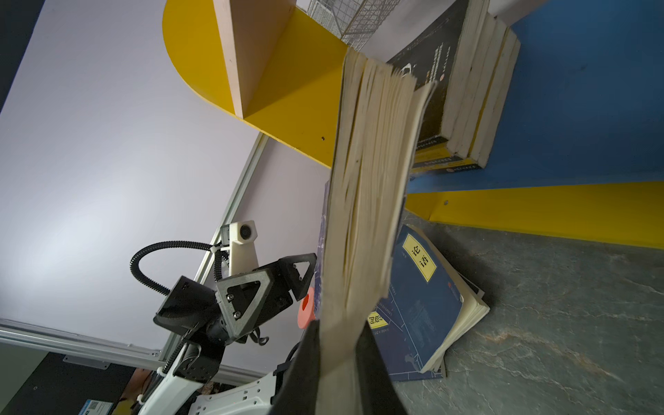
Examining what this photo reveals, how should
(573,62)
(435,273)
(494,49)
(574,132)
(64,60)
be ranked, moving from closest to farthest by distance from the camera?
(574,132) → (573,62) → (494,49) → (435,273) → (64,60)

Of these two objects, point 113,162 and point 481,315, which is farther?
point 113,162

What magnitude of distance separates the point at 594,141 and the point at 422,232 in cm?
29.9

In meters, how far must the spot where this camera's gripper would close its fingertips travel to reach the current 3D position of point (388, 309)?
0.410

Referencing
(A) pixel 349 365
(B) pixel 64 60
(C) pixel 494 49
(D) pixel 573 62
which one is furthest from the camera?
(B) pixel 64 60

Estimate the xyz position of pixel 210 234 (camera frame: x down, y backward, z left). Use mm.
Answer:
(97, -706, 378)

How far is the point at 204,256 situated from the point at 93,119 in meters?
0.437

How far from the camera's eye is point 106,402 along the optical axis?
0.706m

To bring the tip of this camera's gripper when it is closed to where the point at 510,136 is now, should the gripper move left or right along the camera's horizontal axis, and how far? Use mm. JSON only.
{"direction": "right", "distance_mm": 172}

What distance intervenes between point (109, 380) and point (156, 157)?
65.7 centimetres

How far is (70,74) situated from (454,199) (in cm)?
95.0

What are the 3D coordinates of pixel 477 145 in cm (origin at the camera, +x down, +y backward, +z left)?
(-5.0, -22.9, -14.0)

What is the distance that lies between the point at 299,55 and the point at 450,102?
276 millimetres

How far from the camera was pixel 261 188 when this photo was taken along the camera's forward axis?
2.376ft

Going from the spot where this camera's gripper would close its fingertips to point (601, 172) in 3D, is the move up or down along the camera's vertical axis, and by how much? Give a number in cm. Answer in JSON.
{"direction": "up", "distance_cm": 6.8}

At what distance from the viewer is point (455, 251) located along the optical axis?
0.403 m

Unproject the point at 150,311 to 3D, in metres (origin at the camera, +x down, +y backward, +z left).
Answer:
(0.308, -0.687, 0.546)

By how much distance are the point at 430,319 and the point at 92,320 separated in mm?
893

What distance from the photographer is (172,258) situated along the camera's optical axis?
2.235 ft

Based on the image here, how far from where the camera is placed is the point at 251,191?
0.716 m

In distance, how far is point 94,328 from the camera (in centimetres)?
65.6

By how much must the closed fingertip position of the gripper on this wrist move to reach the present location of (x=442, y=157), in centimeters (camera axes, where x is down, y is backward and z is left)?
(-9.1, -14.7, -11.2)

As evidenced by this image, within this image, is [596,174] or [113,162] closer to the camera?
[596,174]

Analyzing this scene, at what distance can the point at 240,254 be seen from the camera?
13.06 inches

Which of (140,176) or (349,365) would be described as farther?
(140,176)

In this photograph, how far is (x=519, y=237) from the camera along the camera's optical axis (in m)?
0.320

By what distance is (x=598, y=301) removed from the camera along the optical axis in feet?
0.760
